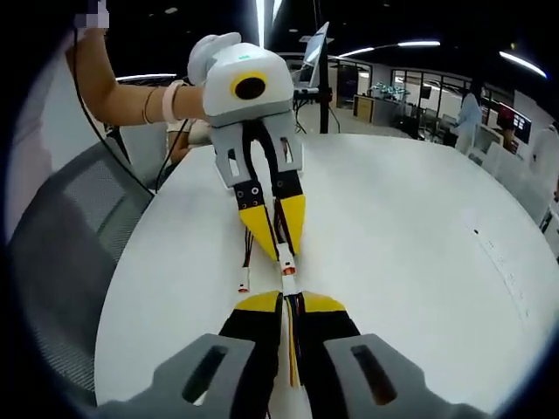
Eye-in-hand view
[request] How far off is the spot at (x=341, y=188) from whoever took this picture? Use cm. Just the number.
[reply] 29.9
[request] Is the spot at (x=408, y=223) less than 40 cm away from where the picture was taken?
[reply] yes
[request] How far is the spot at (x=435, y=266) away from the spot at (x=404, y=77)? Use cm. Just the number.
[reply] 629.6
